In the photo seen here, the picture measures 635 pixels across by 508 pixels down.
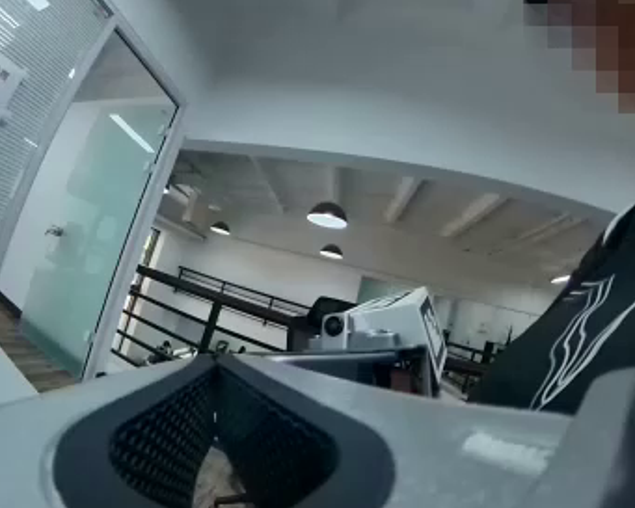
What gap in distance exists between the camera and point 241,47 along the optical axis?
2.172 m

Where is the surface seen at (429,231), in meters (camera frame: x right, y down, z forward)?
(2.544, -0.465, 6.601)

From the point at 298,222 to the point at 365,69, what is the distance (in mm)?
4386

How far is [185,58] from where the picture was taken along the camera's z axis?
5.583ft

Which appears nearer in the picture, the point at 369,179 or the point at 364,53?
the point at 364,53

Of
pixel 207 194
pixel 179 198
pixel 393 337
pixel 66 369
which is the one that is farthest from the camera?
pixel 207 194

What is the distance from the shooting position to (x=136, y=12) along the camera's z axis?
1116mm

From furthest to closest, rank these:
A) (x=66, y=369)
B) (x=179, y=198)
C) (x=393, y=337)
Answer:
(x=179, y=198)
(x=66, y=369)
(x=393, y=337)

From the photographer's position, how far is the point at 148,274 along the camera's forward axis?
197.9 cm

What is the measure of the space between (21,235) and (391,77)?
3678mm

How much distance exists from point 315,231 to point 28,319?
5.426 meters

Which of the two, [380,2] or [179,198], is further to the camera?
[179,198]

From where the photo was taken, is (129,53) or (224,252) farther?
(224,252)

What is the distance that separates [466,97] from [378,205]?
12.810ft

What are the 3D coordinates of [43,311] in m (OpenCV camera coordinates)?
(-2.213, 0.588, 1.618)

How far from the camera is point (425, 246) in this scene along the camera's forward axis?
648.2 cm

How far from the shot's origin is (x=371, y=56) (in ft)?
7.006

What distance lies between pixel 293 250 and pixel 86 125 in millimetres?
4790

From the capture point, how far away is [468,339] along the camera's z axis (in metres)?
6.403

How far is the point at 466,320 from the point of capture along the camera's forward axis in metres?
6.453

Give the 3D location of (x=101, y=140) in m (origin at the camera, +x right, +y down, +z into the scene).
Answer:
(-1.837, -0.994, 1.824)

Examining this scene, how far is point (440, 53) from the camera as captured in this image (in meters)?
2.126

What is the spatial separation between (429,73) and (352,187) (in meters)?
3.213
